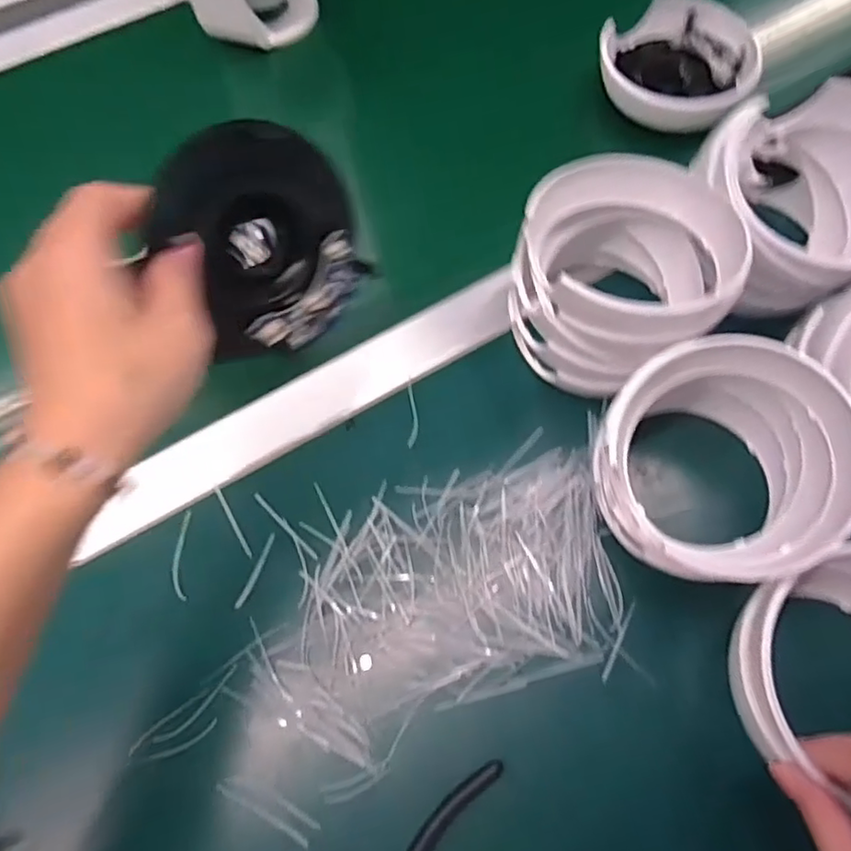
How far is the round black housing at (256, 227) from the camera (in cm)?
29.4
